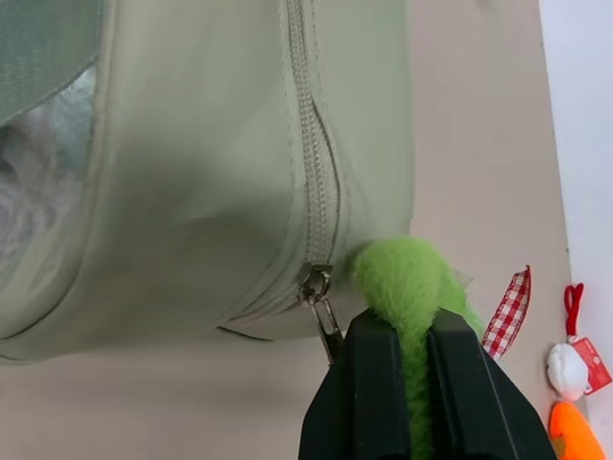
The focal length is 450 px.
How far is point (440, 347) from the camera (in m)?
0.073
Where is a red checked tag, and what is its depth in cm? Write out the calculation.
Location: (599, 378)
Edge pixels: (575, 340), (599, 388)
Span in the image = sqrt((599 - 575)^2 + (388 - 340)^2) = 54 px
Actual span: about 6.4 cm
Distance = focal length * actual span / span in the image = 450 * 6.4 / 54 = 53.3 cm
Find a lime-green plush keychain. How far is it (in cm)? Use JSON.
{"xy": [405, 279], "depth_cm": 8.3}
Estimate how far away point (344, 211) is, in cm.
9.3
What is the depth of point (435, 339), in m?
0.075
